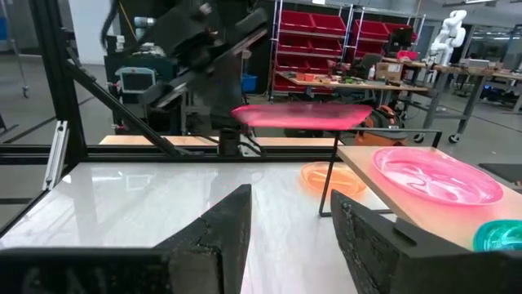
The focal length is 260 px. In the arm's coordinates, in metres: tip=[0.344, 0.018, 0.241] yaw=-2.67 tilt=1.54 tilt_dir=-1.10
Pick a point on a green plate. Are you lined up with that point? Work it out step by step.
Green plate: pixel (499, 233)
Spot straight below the gripper: below the image
Gap right in the image ~ 0.204 m
Gap up in the image ~ 0.091 m
Image right, in the arm's axes = (cos(yaw), sin(yaw)) = (cos(-2.67), sin(-2.67)) = (-0.891, -0.454)
Image up, in the arm's axes = (-sin(yaw), cos(yaw)) = (0.454, -0.891)
Move = gap right * image right + gap up * image up = 0.204 * (-0.891, -0.454) + 0.091 * (0.454, -0.891) = (-0.140, -0.174) m
Goal = tip + move = (0.344, 0.018) + (-0.140, -0.174) = (0.204, -0.156) m
Distance to move = sqrt((-0.140)**2 + (-0.174)**2) = 0.223 m
Lined up (within 0.02 m)? 0.223 >= 0.02, so no
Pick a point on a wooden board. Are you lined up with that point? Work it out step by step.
Wooden board: pixel (452, 221)
Spot straight below the gripper: below the image
Gap right in the image ~ 0.195 m
Gap up in the image ~ 0.132 m
Image right, in the arm's axes = (cos(yaw), sin(yaw)) = (cos(-2.67), sin(-2.67)) = (-0.891, -0.454)
Image up, in the arm's axes = (-sin(yaw), cos(yaw)) = (0.454, -0.891)
Move = gap right * image right + gap up * image up = 0.195 * (-0.891, -0.454) + 0.132 * (0.454, -0.891) = (-0.114, -0.206) m
Goal = tip + move = (0.344, 0.018) + (-0.114, -0.206) = (0.230, -0.188) m
Distance to move = sqrt((-0.114)**2 + (-0.206)**2) = 0.235 m
Lined up (within 0.02 m)? 0.235 >= 0.02, so no
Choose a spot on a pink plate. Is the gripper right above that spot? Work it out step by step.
Pink plate: pixel (430, 175)
Spot straight below the gripper: below the image
Gap right in the image ~ 0.223 m
Gap up in the image ~ 0.224 m
Image right, in the arm's axes = (cos(yaw), sin(yaw)) = (cos(-2.67), sin(-2.67)) = (-0.891, -0.454)
Image up, in the arm's axes = (-sin(yaw), cos(yaw)) = (0.454, -0.891)
Move = gap right * image right + gap up * image up = 0.223 * (-0.891, -0.454) + 0.224 * (0.454, -0.891) = (-0.097, -0.301) m
Goal = tip + move = (0.344, 0.018) + (-0.097, -0.301) = (0.247, -0.283) m
Distance to move = sqrt((-0.097)**2 + (-0.301)**2) = 0.316 m
Lined up (within 0.02 m)? 0.316 >= 0.02, so no
